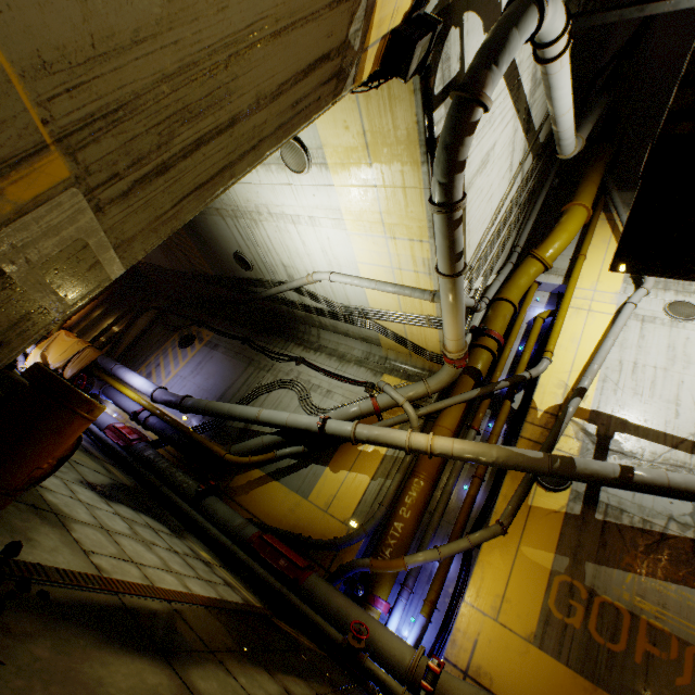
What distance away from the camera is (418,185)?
651 cm

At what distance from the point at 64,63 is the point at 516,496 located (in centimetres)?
928

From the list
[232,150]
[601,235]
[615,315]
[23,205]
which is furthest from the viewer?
[601,235]

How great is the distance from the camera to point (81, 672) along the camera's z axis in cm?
211

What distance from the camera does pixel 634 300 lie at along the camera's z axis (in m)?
10.1

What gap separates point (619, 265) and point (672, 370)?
460cm

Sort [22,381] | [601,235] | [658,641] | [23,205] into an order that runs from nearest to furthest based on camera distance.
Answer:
1. [23,205]
2. [22,381]
3. [658,641]
4. [601,235]

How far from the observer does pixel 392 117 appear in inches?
230

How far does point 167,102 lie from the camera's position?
202 centimetres

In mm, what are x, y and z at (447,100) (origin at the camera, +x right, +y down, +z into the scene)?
(1693, -4163, 5855)

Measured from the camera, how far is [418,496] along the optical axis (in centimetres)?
853

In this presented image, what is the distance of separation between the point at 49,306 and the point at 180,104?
149cm

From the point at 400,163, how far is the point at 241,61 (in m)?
4.63

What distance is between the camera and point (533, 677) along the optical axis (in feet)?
20.7

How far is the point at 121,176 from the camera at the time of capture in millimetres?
2053

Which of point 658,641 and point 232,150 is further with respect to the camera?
point 658,641

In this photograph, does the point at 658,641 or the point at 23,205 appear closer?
the point at 23,205

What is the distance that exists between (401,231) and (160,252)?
1273 centimetres

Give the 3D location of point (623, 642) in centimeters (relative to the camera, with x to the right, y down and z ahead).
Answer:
(500, 533, 628)

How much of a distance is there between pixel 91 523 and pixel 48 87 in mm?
4867

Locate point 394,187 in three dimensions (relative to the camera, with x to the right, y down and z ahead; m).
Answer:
(0.93, -3.14, 6.81)

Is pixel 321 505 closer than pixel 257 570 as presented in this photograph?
No

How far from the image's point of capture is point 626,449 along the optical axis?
823cm
